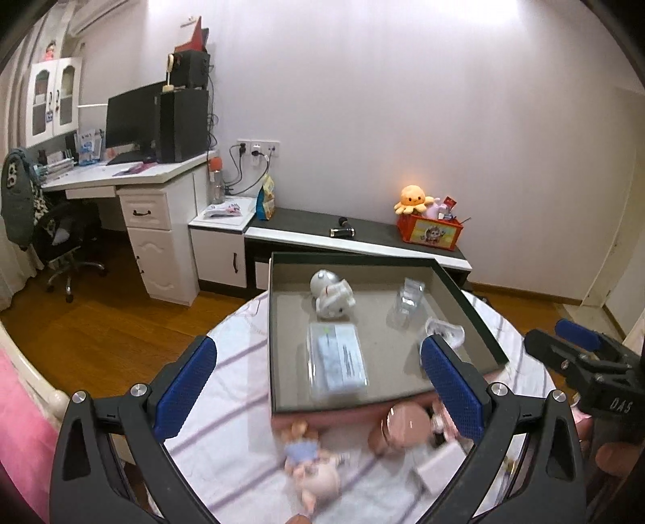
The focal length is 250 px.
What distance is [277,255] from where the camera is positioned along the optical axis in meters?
0.36

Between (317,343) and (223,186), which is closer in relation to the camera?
(317,343)

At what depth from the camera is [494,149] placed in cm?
109.4

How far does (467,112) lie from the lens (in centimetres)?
101.2

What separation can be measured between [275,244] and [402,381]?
0.96m

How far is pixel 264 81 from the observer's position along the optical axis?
103.3cm

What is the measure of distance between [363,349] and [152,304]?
1340 millimetres

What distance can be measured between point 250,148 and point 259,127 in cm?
13.0

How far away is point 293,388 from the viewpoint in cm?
24.5

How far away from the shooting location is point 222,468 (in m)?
0.16

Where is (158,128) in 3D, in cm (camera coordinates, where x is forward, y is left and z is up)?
(87.0, 74.9, 64.8)

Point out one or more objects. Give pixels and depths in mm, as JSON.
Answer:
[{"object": "small doll", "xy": [311, 464], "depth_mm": 157}]

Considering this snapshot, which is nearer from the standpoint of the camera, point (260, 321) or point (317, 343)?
point (317, 343)

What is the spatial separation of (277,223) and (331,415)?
1151 mm

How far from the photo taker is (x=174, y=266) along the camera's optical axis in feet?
3.54

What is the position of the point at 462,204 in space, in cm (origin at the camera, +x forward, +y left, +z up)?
(131.7, -90.4, 37.7)

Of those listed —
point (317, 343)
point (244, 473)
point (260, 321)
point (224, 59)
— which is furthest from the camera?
point (224, 59)

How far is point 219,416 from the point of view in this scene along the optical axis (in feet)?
0.67
